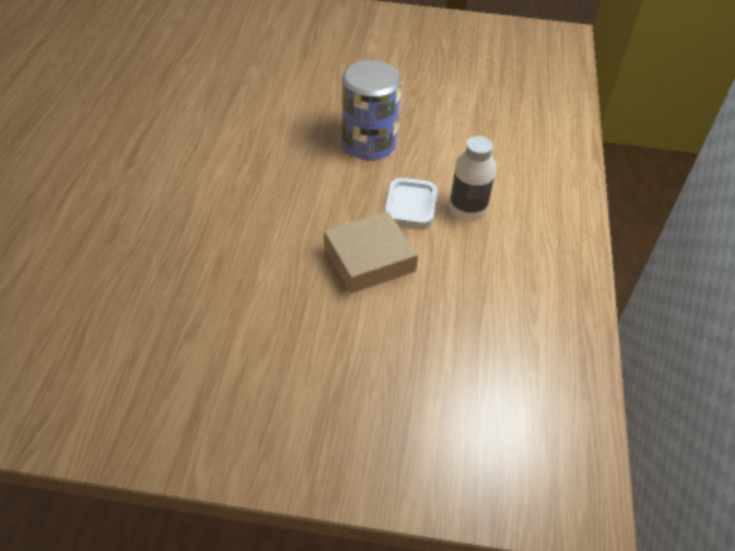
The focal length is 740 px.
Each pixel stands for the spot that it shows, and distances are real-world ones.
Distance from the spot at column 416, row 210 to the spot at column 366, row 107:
14.0 centimetres
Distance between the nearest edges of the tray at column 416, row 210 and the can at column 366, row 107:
5.2 centimetres
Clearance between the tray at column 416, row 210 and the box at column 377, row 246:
0.7 centimetres
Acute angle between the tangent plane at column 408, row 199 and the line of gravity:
90 degrees
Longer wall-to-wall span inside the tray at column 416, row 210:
6.3 centimetres
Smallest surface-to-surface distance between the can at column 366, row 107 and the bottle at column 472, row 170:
11.0 centimetres
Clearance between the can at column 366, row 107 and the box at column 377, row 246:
12.1 centimetres
